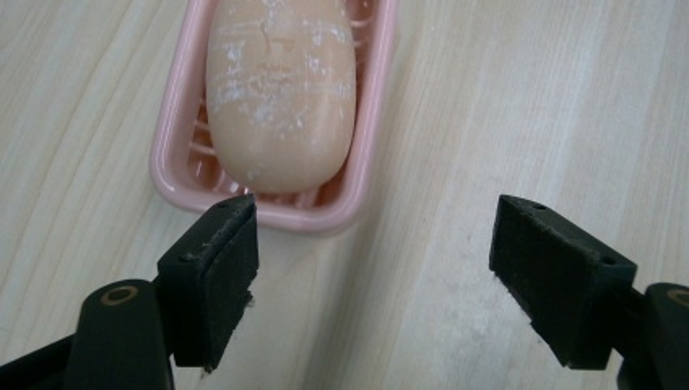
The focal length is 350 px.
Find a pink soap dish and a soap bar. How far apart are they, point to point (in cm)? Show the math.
Pink soap dish: at (194, 184), depth ≈ 14.5 cm
Soap bar: at (280, 64), depth ≈ 12.3 cm
Gap across the image ≈ 5.7 cm
Depth gap = 14.5 - 12.3 = 2.2 cm
Straight-line distance = sqrt(gap across the image^2 + depth gap^2) = sqrt(5.7^2 + 2.2^2) = 6.1 cm
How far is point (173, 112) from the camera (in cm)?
14.2
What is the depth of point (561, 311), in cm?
7.4
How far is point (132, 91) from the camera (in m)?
0.17
